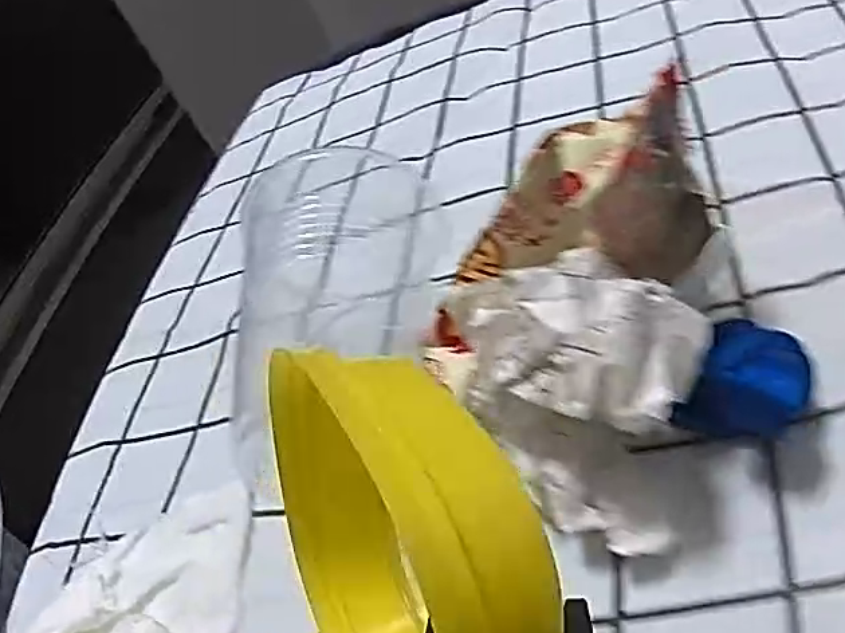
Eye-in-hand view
From the image, the width of the small blue cap at pixel (755,370) is estimated at 2.4 centimeters.
Seen from the camera, the small blue cap at pixel (755,370) lies at a depth of 17.2 centimeters.
